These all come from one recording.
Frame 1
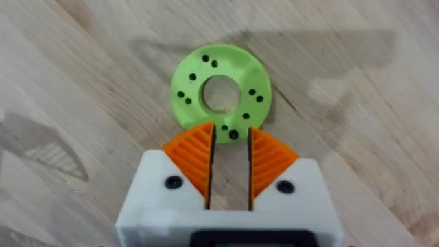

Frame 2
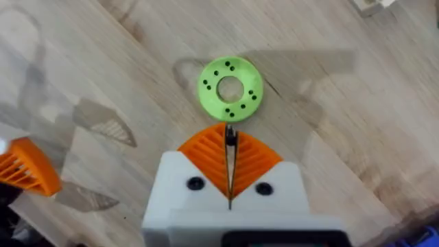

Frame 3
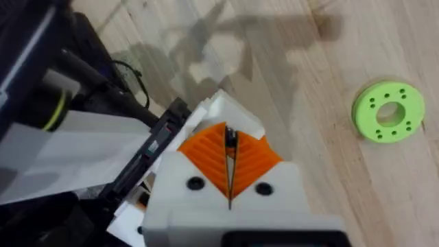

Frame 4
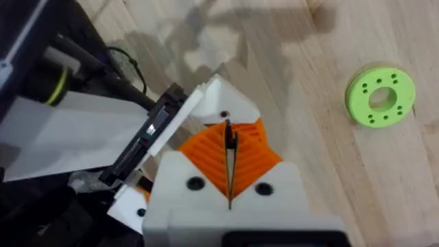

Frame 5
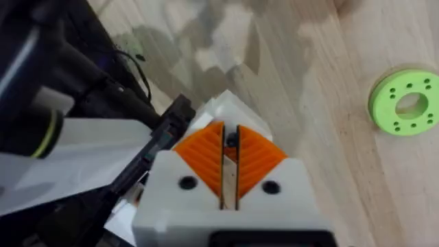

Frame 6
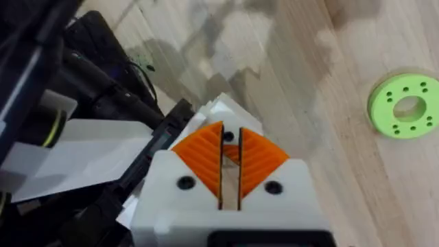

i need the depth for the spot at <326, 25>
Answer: The camera sees the spot at <326, 25> at a depth of 0.328 m.
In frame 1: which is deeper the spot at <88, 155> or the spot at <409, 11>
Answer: Of the two, the spot at <88, 155> and the spot at <409, 11>, the farther is the spot at <88, 155>.
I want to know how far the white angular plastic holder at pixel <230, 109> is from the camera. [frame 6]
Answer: Relative to the camera, the white angular plastic holder at pixel <230, 109> sits at a depth of 0.215 m.
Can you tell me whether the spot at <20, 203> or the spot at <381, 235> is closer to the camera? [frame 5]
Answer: Of the spot at <20, 203> and the spot at <381, 235>, nearest the camera position is the spot at <20, 203>.
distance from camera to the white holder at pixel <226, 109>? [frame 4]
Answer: The white holder at pixel <226, 109> sits 0.221 m from the camera.
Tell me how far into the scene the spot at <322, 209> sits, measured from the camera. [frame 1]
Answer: The distance from the camera to the spot at <322, 209> comes out to 0.107 m.
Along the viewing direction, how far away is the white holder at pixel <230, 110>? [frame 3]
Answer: The camera is separated from the white holder at pixel <230, 110> by 0.214 m.
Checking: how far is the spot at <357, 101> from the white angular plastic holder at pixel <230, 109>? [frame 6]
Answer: Going straight from the spot at <357, 101> to the white angular plastic holder at pixel <230, 109> covers 0.233 m.
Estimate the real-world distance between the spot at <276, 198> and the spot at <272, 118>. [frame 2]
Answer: The vector from the spot at <276, 198> to the spot at <272, 118> has a length of 0.235 m.
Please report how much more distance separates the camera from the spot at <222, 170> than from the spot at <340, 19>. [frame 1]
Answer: Subtracting the depth of the spot at <340, 19> from that of the spot at <222, 170> gives 0.038 m.
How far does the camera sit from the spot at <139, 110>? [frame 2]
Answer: Looking through the camera, the spot at <139, 110> is about 0.369 m away.
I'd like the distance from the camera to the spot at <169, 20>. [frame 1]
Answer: Seen from the camera, the spot at <169, 20> lies at a depth of 0.225 m.
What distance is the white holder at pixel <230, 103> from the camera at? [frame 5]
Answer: From the lens, the white holder at pixel <230, 103> is about 0.202 m away.
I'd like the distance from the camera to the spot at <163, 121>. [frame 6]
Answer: By my estimate, the spot at <163, 121> is 0.210 m from the camera.
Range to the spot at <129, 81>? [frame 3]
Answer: The spot at <129, 81> sits 0.394 m from the camera.
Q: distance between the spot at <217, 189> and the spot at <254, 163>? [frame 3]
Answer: The distance from the spot at <217, 189> to the spot at <254, 163> is 0.032 m.
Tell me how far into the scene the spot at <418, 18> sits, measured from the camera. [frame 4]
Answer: Along the camera's viewing axis, the spot at <418, 18> is 0.335 m out.
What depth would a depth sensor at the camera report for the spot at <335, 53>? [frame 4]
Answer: The camera is separated from the spot at <335, 53> by 0.359 m.
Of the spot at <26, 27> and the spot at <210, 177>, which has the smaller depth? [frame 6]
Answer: Of the spot at <210, 177> and the spot at <26, 27>, the one nearer the lens is the spot at <26, 27>.
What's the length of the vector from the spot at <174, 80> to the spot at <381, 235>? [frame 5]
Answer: Measured in 3D, the distance from the spot at <174, 80> to the spot at <381, 235> is 0.441 m.
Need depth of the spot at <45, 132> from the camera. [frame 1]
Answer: The depth of the spot at <45, 132> is 0.258 m.
